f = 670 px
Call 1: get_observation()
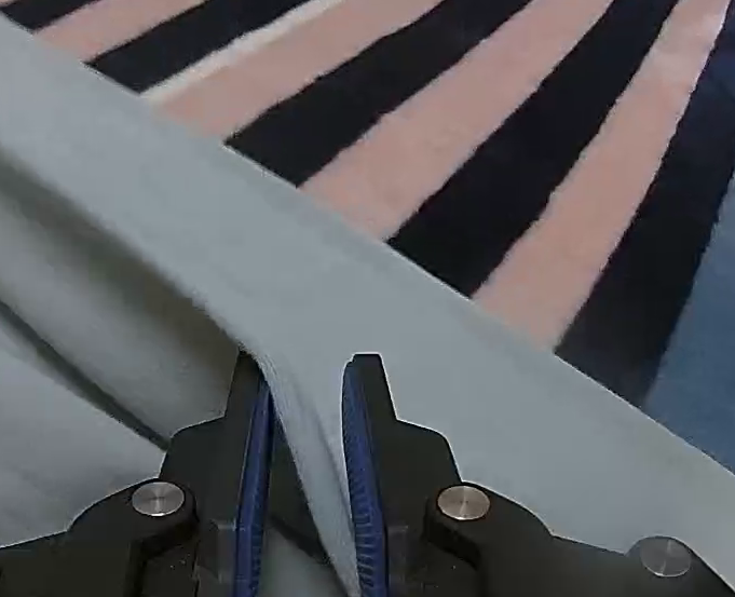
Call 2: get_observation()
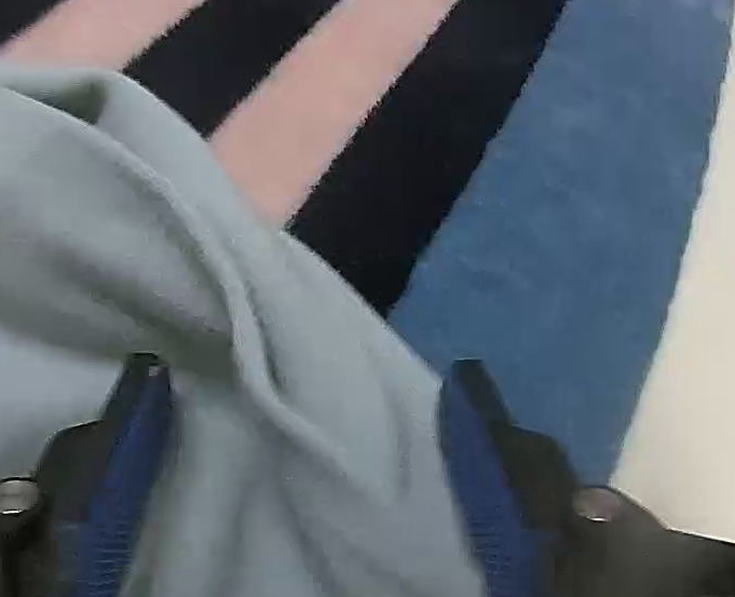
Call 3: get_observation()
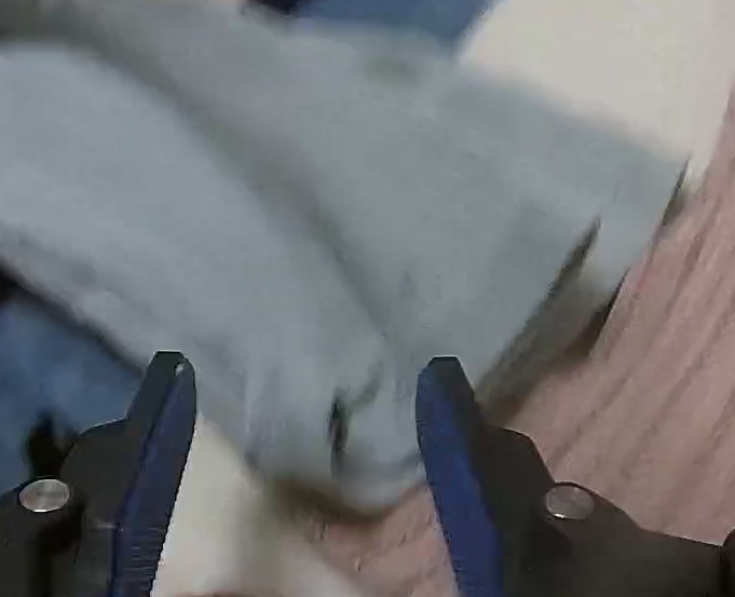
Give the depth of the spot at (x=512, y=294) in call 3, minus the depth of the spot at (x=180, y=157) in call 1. -60 mm
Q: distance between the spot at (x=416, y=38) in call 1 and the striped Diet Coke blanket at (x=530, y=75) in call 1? Approx. 52 mm
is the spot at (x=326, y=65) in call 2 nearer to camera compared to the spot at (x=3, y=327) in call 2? No
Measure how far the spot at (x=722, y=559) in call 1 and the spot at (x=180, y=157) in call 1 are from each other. Approx. 203 mm
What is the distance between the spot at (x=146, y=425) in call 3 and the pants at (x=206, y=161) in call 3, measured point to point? Approx. 111 mm
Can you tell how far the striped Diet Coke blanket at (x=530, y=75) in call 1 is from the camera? Approx. 269 mm
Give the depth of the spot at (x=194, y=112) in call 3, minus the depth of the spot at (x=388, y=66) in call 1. -63 mm
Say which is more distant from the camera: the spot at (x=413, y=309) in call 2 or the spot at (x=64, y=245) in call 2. The spot at (x=413, y=309) in call 2
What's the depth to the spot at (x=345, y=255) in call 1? Approx. 195 mm
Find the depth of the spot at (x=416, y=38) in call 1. Approx. 272 mm
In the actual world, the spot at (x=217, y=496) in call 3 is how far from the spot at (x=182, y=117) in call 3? Approx. 115 mm
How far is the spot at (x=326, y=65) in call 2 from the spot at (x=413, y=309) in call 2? Approx. 74 mm
